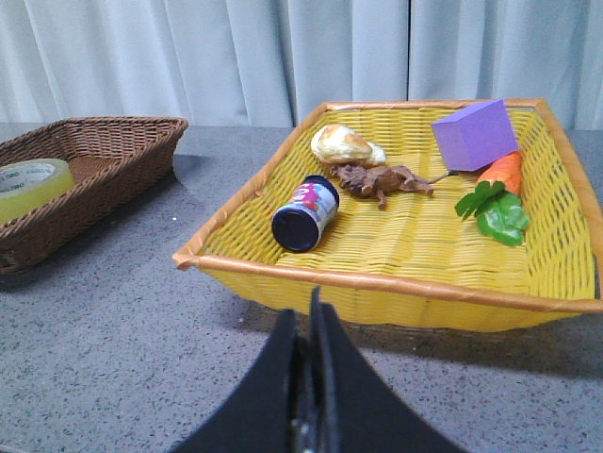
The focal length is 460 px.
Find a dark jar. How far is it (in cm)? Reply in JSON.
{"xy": [305, 213], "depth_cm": 41.8}
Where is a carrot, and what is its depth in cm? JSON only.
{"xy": [494, 179], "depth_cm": 44.7}
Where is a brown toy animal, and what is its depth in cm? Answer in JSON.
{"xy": [382, 179], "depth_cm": 51.4}
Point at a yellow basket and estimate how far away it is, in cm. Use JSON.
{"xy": [396, 283], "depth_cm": 28.8}
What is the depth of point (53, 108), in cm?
97.4
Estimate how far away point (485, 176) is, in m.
0.464
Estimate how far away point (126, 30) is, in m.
0.835
